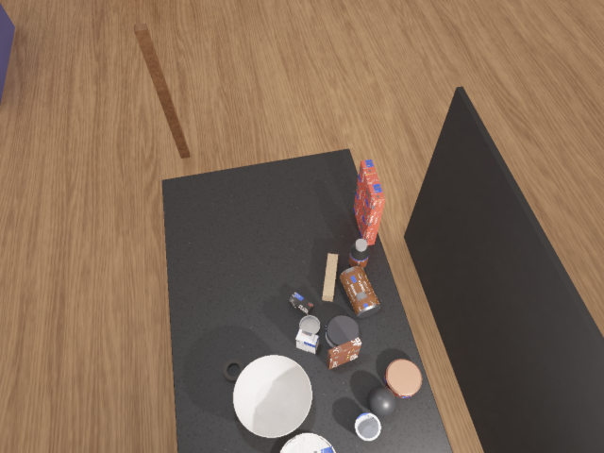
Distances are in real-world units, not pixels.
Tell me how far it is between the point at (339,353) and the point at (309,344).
9.2 centimeters
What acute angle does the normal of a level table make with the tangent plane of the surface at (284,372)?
37°
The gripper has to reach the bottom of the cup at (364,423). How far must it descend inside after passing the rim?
5.3 centimeters
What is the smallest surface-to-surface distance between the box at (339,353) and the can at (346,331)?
1.0 centimeters
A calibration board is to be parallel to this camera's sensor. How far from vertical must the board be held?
59°
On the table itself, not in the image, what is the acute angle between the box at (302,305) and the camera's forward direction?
51°
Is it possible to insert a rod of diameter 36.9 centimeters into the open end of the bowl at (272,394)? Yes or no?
no
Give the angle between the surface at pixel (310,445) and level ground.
2°
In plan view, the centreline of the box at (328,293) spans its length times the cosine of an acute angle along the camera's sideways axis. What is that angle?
82°
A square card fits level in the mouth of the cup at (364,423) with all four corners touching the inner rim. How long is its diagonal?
4.8 centimeters
